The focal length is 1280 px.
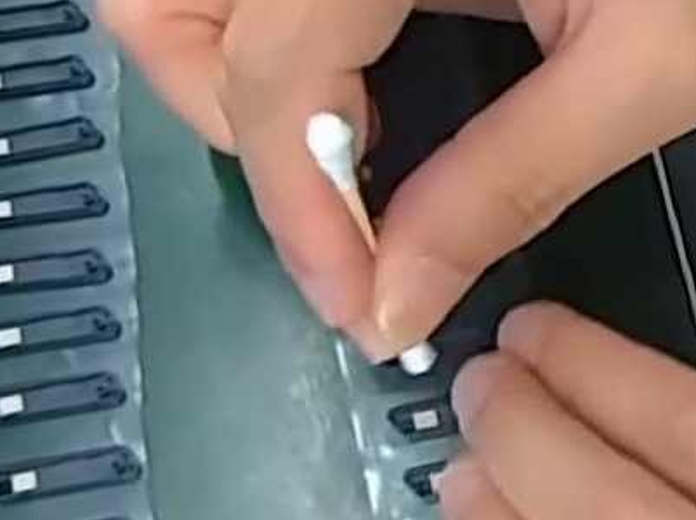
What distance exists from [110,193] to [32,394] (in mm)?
42

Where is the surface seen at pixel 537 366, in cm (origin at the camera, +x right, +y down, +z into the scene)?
(3.2, 1.8, 21.7)

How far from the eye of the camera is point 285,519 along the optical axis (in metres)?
0.241

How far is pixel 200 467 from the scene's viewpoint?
0.245 m

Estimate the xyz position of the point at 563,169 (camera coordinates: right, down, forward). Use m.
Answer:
(0.033, -0.014, 0.196)

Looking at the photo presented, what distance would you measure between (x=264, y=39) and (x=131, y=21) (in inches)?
1.54

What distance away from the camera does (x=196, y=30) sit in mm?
207

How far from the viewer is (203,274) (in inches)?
10.07

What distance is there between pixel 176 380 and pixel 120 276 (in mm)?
24

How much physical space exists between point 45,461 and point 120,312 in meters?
0.031

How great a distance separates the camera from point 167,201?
261 mm

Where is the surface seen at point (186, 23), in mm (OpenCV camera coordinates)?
(-25, -38, 207)

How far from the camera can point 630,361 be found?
0.205 m

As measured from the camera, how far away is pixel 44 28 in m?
0.274

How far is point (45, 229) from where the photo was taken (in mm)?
261

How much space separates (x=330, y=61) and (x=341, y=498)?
3.79 inches

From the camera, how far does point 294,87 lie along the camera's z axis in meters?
0.176

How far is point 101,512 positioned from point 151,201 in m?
0.060
